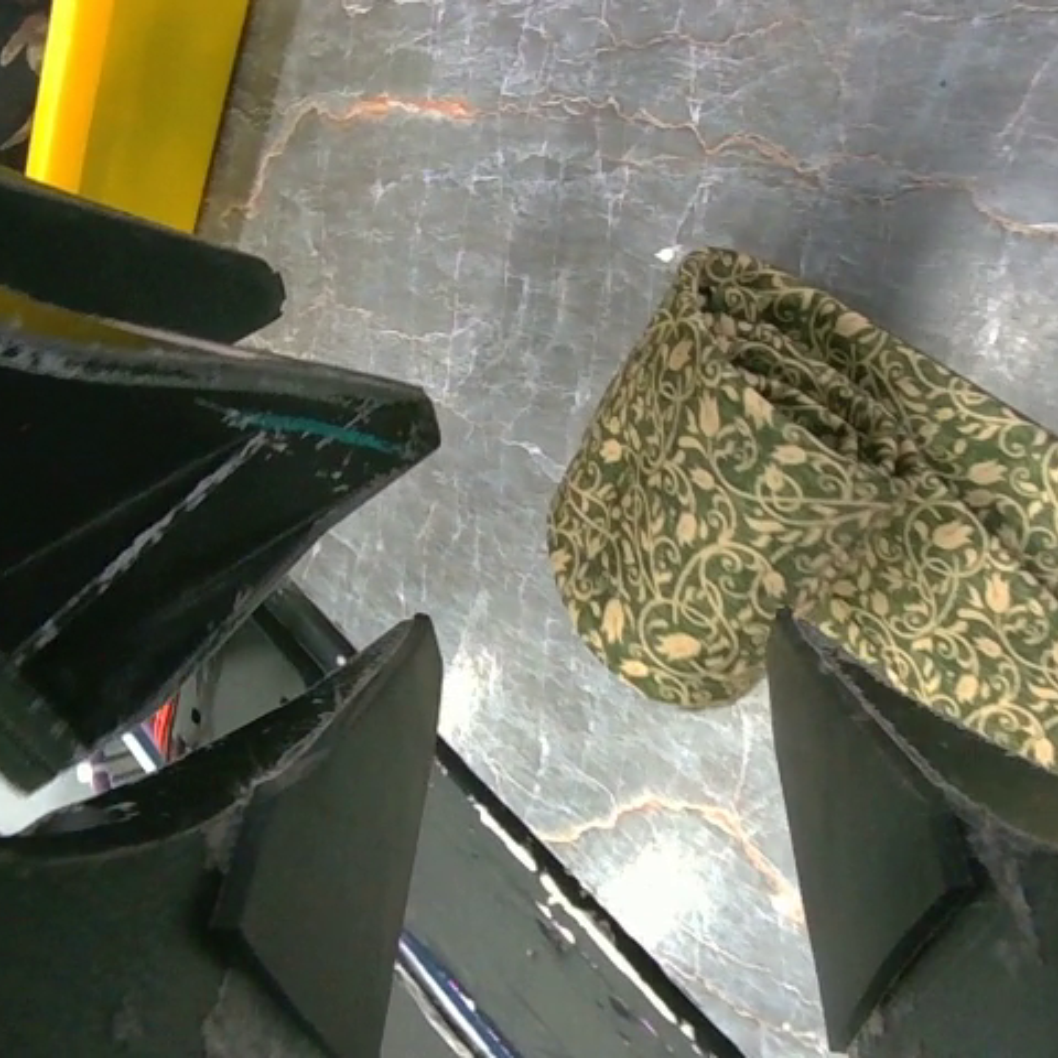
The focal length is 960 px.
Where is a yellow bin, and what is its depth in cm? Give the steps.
Location: (139, 54)
Opposite edges: (42, 74), (220, 116)
Span in pixels = √((220 - 42)² + (116 - 74)²) = 183 px
Real span ≈ 6.0 cm
Distance = focal length · real span / span in pixels = 960 · 6.0 / 183 = 31.5 cm
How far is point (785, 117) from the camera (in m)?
0.215
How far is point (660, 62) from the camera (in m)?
0.232
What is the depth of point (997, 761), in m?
0.089
